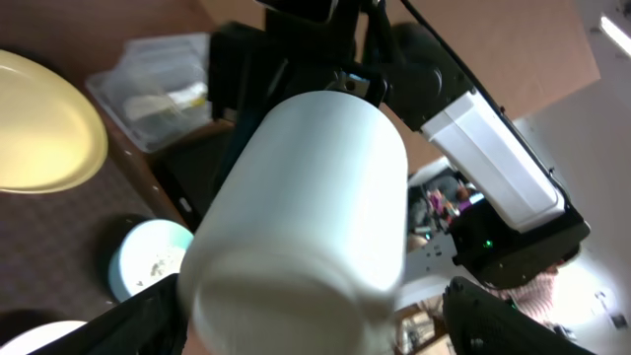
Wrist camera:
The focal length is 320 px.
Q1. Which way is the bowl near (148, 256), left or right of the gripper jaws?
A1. Pretty sure it's left.

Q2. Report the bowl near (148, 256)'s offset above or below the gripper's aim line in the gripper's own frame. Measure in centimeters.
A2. Go 19.9 centimeters down.

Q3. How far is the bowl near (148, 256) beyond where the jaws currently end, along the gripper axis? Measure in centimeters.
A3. The bowl near (148, 256): 25.2 centimeters.

